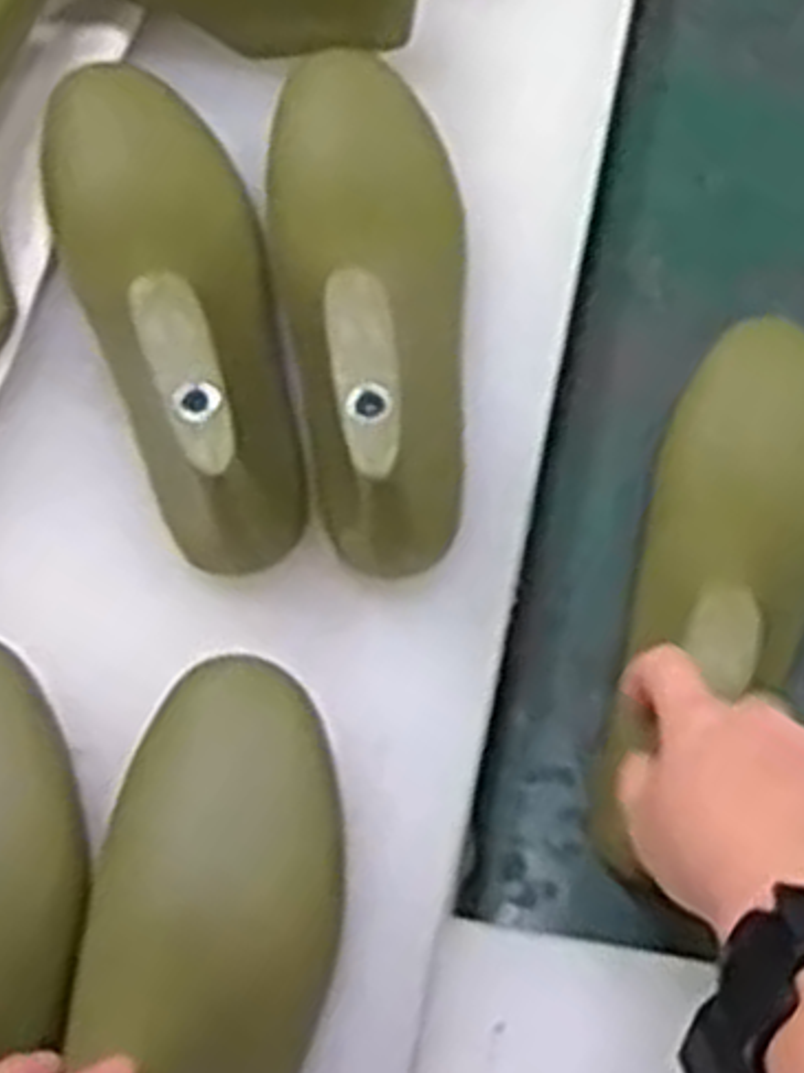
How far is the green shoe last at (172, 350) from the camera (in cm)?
69.6
